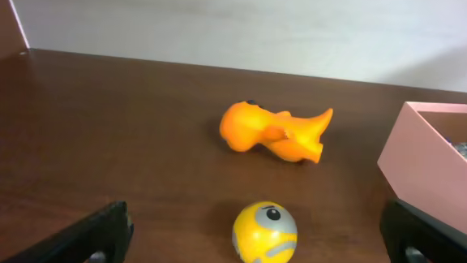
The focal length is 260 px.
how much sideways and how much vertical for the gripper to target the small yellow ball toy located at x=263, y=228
0.005 m to the right, 0.100 m down
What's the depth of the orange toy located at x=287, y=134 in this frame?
0.325 m
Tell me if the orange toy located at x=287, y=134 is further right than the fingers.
yes
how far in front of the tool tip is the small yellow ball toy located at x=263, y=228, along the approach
0.081 m
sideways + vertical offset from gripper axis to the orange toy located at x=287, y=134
0.036 m to the right, 0.087 m down
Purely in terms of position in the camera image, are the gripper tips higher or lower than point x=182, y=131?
lower
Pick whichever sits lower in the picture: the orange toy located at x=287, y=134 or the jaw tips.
the jaw tips
